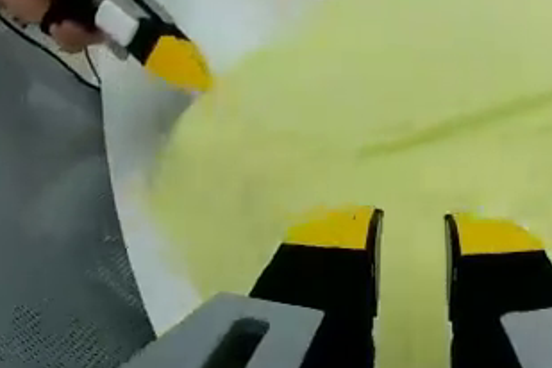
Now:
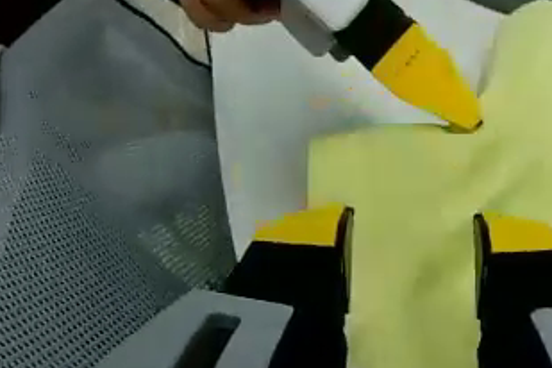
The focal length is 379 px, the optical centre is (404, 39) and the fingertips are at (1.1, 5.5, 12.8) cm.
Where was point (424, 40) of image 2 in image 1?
[175, 42]
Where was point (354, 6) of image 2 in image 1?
[130, 30]
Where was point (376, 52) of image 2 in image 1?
[145, 56]
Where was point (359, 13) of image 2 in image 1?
[135, 34]
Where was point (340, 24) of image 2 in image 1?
[125, 41]
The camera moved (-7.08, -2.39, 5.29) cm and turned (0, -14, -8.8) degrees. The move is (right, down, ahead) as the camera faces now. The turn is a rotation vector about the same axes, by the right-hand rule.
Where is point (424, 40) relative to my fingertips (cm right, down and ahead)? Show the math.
Same point in image 1: (175, 42)
Lens distortion: too large to triangulate
Depth ≈ 14.8 cm
Right of the camera = (x - centre x) * depth / focal length = (424 - 404) * 14.8 / 379 = 0.8 cm
Down from the camera = (y - centre y) * depth / focal length = (40 - 39) * 14.8 / 379 = 0.0 cm
From the fingertips = (right, down, depth) - fingertips = (0.8, 0.0, 14.8) - (1.1, 5.5, 12.8) = (-0.3, -5.5, 2.0) cm
Would closing now pinch that exact spot? no
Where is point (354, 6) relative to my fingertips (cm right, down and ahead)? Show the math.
Same point in image 1: (130, 30)
Lens distortion: too large to triangulate
Depth ≈ 14.6 cm
Right of the camera = (x - centre x) * depth / focal length = (354 - 404) * 14.6 / 379 = -1.9 cm
Down from the camera = (y - centre y) * depth / focal length = (6 - 39) * 14.6 / 379 = -1.3 cm
From the fingertips = (right, down, depth) - fingertips = (-1.9, -1.3, 14.6) - (1.1, 5.5, 12.8) = (-3.0, -6.8, 1.8) cm
Would closing now pinch that exact spot? no
